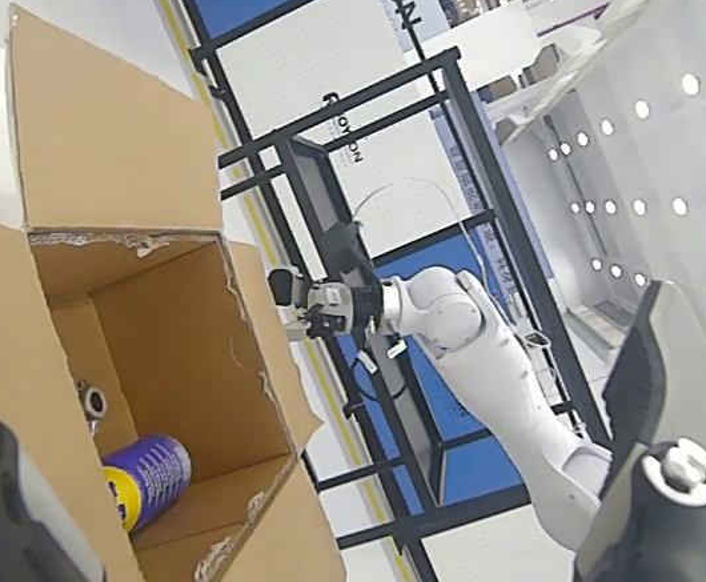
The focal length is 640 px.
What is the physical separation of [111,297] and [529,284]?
30.20 inches

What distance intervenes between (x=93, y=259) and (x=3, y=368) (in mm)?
221

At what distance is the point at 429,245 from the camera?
10.899 feet

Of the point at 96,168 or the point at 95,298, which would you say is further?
the point at 95,298

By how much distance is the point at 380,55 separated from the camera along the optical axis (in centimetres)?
323.4

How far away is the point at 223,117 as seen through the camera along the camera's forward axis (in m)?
3.337

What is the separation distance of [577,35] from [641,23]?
769mm

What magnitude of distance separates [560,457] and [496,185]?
0.510 m

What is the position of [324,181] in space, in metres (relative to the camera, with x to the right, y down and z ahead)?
(-0.062, -0.235, 1.368)

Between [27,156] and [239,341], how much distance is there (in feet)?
1.078

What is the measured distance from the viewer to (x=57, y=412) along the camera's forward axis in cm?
29.9

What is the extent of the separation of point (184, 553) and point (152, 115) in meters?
0.324

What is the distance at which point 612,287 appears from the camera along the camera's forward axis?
20.836 ft

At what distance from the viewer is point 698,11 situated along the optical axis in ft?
16.650

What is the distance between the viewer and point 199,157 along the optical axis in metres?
0.577

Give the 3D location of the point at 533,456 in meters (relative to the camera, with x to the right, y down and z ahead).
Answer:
(0.223, 0.203, 0.799)

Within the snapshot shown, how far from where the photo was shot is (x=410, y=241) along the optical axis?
3320 millimetres

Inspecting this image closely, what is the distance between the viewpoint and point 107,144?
0.411 m

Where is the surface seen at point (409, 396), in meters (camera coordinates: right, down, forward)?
(0.120, 0.223, 1.374)
